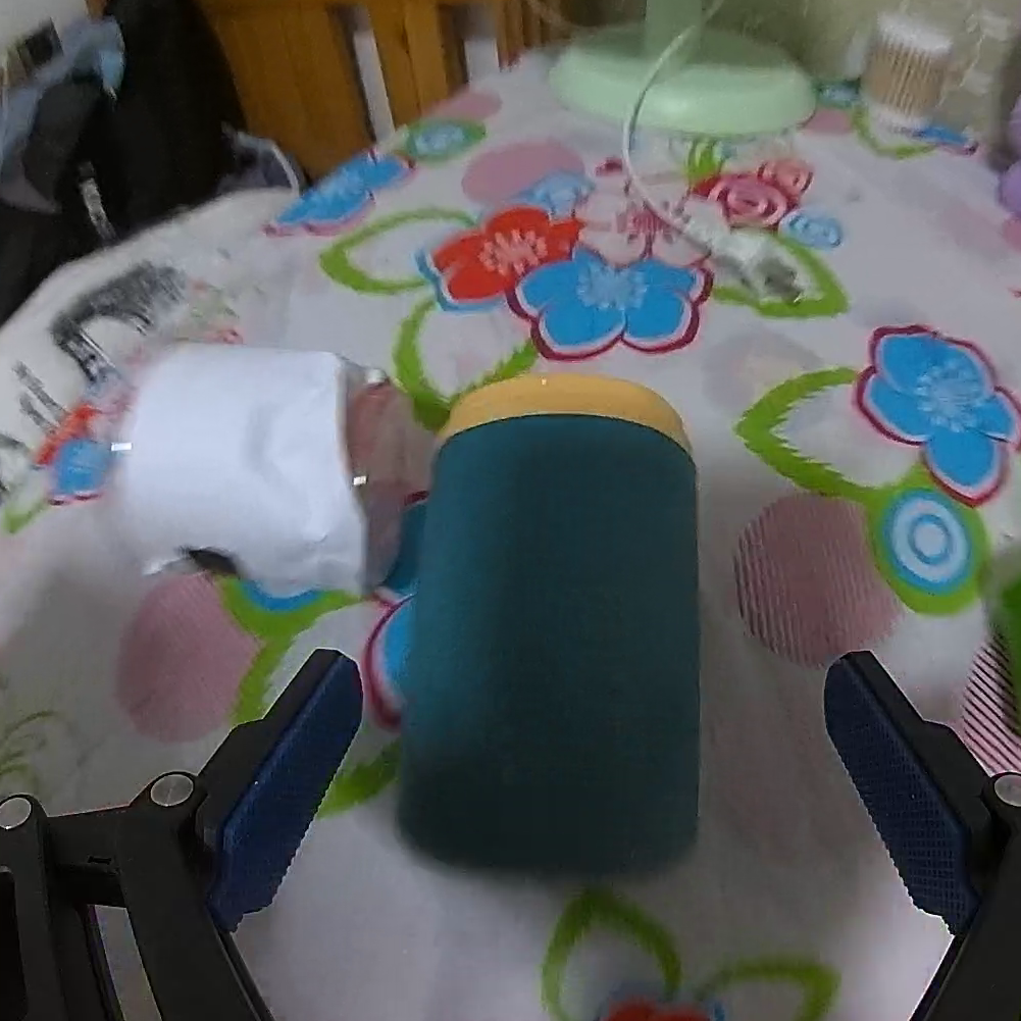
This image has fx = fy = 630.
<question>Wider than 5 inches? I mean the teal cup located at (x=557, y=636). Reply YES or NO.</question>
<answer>NO</answer>
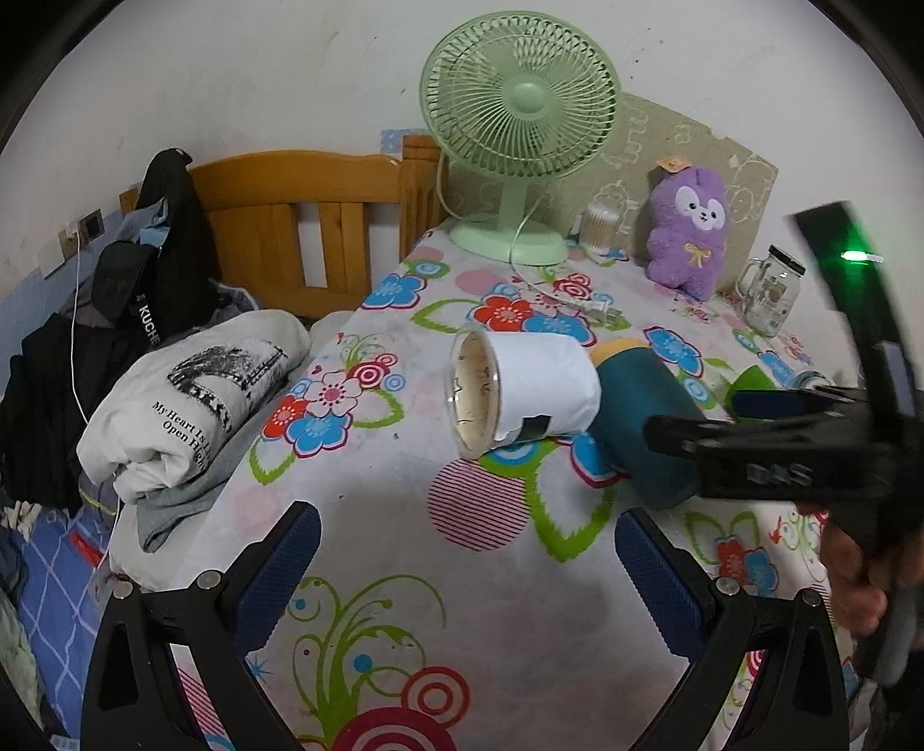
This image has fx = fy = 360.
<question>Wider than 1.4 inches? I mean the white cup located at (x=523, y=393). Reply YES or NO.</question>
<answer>YES</answer>
